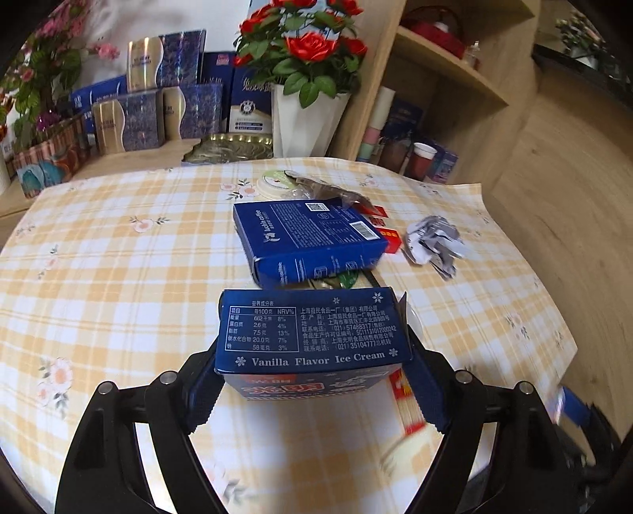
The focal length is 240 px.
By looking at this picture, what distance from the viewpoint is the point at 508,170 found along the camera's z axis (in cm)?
55.8

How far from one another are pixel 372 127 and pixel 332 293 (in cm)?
51.4

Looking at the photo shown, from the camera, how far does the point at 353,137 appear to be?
47.0cm

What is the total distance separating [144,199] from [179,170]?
0.338 ft

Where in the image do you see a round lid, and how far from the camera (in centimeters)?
[275, 182], 37.5 centimeters

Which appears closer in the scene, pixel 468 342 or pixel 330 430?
pixel 330 430

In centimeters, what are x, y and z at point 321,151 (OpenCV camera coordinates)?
(1.5, -25.5, 51.8)

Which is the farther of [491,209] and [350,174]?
[491,209]

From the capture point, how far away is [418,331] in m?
0.250

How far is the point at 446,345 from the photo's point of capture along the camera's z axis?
249 mm

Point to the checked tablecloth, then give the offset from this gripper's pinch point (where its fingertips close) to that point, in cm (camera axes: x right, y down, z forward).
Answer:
(119,277), offset (-22.4, -1.8, 8.3)

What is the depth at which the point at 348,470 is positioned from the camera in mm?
143

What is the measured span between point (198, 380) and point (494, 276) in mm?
491

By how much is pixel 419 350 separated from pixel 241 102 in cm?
73.3

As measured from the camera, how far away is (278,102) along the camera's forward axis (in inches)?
16.42

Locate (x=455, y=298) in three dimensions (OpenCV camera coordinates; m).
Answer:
(0.202, 0.052, 0.307)

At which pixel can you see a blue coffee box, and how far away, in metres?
[309,237], 0.245 metres

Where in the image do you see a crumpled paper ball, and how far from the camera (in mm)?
(433,241), 294 mm

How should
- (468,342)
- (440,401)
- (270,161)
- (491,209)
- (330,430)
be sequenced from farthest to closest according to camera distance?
(491,209), (270,161), (468,342), (330,430), (440,401)

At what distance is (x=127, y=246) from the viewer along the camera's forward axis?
0.800 feet

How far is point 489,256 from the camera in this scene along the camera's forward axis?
420 millimetres
